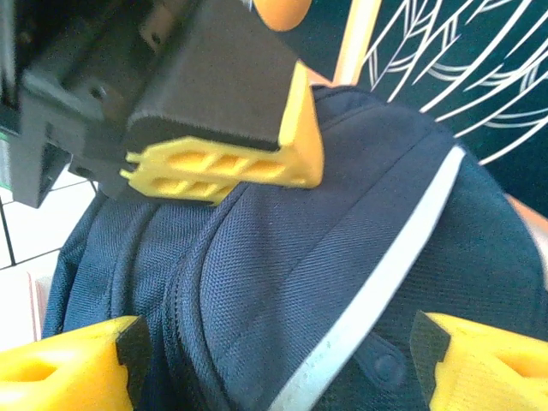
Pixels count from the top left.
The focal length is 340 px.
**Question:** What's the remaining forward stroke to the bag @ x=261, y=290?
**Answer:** 0.9 centimeters

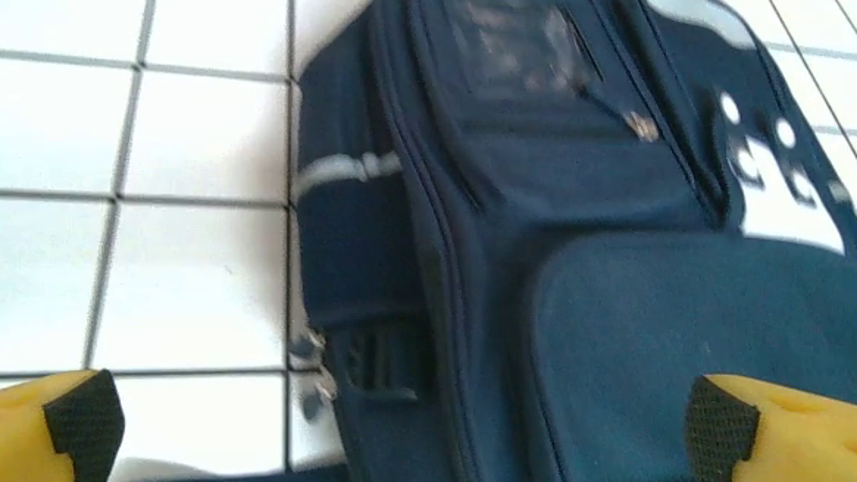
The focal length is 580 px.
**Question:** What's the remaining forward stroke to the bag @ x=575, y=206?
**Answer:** 17.8 centimeters

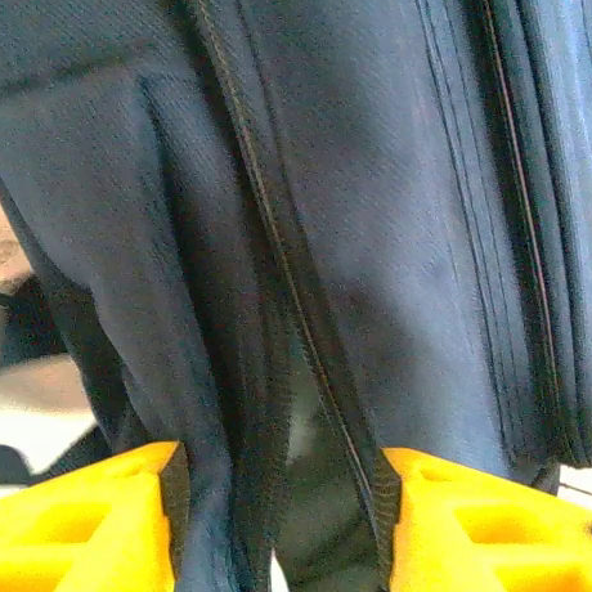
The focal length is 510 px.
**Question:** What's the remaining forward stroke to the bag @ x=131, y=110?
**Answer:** 1.6 centimeters

